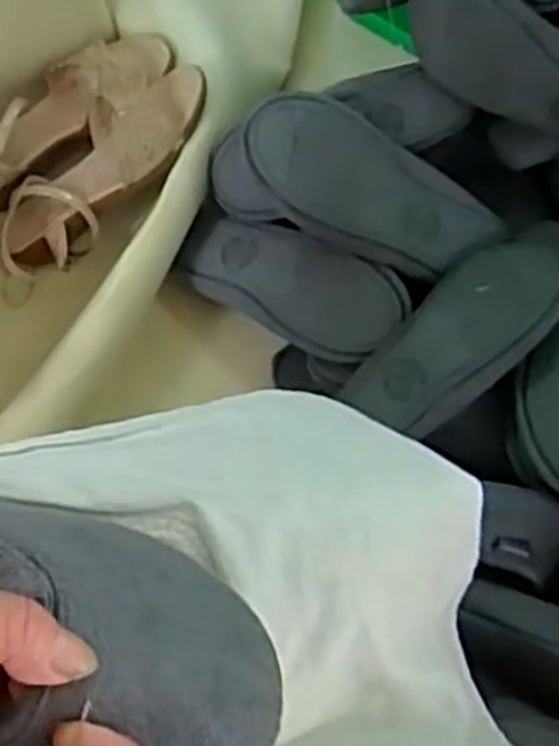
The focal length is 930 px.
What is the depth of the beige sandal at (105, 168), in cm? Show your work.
Endpoints: (4, 261), (204, 80)
Physical span ≈ 24.7 cm
Span in pixels = √((204 − 4)² + (261 − 80)²) = 270 px
Distance from the camera = focal length × physical span ÷ span in pixels = 930 × 24.7 ÷ 270 = 85.1 cm
